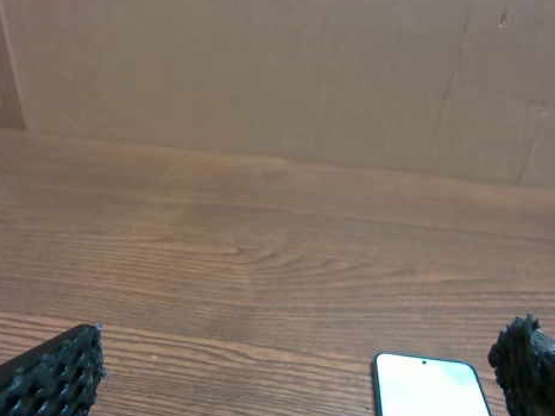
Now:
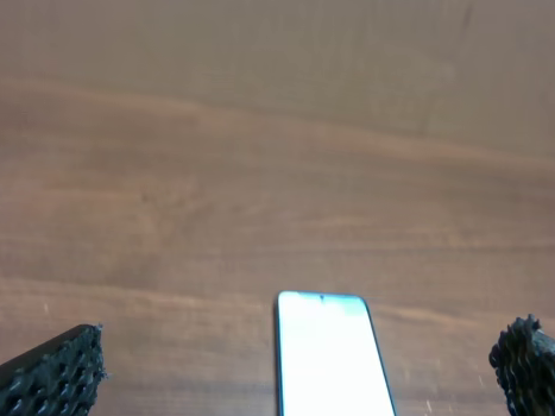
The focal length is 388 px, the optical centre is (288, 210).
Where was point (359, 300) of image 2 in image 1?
[466, 366]
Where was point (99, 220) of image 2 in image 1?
[199, 272]
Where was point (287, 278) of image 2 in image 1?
[382, 336]
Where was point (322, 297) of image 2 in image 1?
[425, 362]
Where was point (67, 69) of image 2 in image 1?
[170, 134]
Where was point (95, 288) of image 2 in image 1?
[197, 338]
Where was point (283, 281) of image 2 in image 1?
[378, 339]
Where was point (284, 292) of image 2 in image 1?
[383, 355]
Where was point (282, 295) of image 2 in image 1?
[380, 357]
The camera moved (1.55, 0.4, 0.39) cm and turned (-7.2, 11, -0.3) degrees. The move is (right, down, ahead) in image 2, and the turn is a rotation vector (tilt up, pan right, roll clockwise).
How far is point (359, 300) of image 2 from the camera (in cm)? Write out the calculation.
Same point in image 1: (466, 366)
Lens distortion: small
With the camera's turn undone = (466, 366) rotated by (7.2, -11, 0.3) degrees = (377, 305)
Disparity in x = 377 - 359 = 18 px
Pixels from centre = 377 - 288 = 89 px
Depth = (focal length * move right - pixels from centre * move ahead) / disparity = (388 * 1.55 - 89 * 0.39) / 18 = (601.4 - 34.71) / 18 = 566.69 / 18 = 31.5 cm
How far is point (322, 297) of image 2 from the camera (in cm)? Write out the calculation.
Same point in image 1: (425, 362)
Lens distortion: small
With the camera's turn undone = (425, 362) rotated by (7.2, -11, 0.3) degrees = (341, 303)
Disparity in x = 341 - 322 = 19 px
Pixels from centre = 341 - 288 = 53 px
Depth = (focal length * move right - pixels from centre * move ahead) / disparity = (388 * 1.55 - 53 * 0.39) / 19 = (601.4 - 20.67) / 19 = 580.73 / 19 = 30.6 cm
